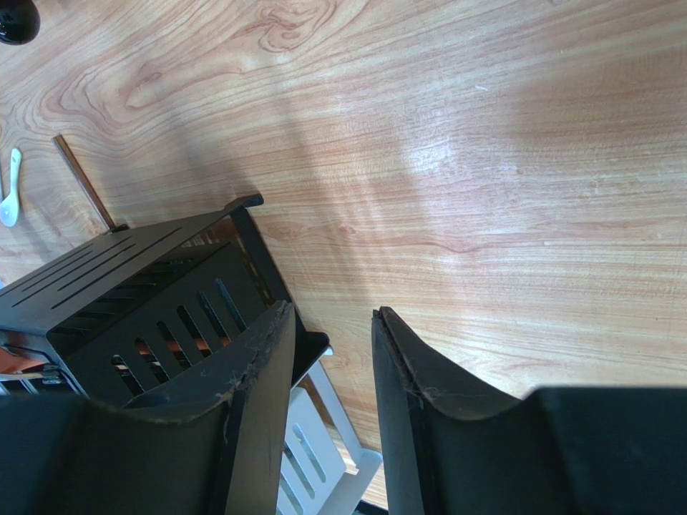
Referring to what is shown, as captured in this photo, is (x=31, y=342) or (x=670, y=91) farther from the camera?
(x=31, y=342)

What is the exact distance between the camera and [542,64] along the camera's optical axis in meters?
0.155

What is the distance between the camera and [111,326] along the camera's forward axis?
203 mm

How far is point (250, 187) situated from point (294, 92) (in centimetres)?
7.0

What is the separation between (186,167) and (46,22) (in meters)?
0.131

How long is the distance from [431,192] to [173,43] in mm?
158

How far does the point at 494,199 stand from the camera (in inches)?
7.48

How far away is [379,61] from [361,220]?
7.8 centimetres

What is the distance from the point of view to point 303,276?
0.283 meters

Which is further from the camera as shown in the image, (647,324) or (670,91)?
(647,324)

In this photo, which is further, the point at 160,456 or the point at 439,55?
the point at 439,55

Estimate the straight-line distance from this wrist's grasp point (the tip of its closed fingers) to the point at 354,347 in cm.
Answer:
14.9

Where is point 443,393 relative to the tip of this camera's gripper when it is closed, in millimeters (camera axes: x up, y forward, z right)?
(-6, -73, 21)

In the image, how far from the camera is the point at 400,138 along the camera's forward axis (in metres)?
0.198

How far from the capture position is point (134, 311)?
0.698ft

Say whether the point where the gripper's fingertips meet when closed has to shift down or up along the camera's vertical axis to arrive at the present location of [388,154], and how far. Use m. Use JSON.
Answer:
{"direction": "up", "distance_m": 0.062}

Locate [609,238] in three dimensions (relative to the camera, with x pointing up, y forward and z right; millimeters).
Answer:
(7, 173, 99)

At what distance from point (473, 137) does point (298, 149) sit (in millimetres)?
89

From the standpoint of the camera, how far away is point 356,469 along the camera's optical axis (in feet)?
1.129

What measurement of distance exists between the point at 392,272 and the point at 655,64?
0.139 meters

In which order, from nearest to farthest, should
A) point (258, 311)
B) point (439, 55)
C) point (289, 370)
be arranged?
1. point (289, 370)
2. point (439, 55)
3. point (258, 311)

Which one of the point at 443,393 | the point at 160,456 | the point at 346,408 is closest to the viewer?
the point at 160,456

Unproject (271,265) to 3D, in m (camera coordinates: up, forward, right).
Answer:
(-0.005, 0.289, -0.045)

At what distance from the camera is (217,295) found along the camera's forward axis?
0.251m

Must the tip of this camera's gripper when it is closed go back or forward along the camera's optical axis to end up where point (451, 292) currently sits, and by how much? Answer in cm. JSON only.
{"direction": "forward", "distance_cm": 7.8}

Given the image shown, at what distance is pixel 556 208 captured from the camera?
0.584 feet

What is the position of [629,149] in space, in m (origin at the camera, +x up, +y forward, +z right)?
(0.036, 0.155, 0.095)
